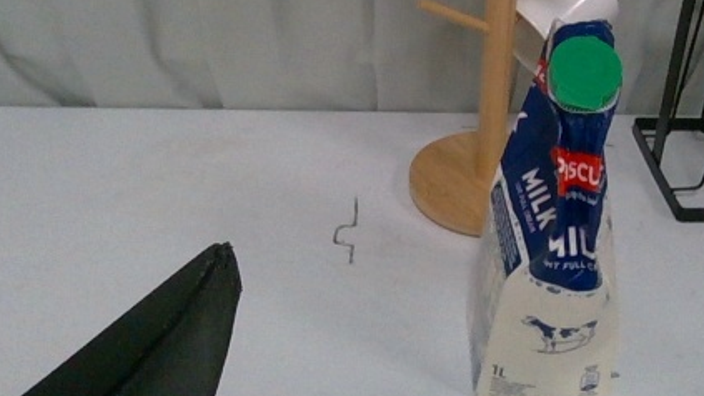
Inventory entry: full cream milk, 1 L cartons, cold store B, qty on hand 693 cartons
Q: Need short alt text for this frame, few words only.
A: Carton on a white tabletop
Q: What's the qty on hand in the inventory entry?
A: The entry lists 693 cartons on hand.
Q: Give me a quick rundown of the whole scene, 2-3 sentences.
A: A milk carton stands on the right side of a white surface, with a wooden stand holding something white behind it. A black wire frame is at the right edge and a pale curtain hangs across the back. A dark gripper finger pokes in at the lower left, and there's a small squiggly dark line on the surface near the middle.
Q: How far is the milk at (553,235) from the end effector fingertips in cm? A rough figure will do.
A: 16cm.
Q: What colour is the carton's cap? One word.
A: Green
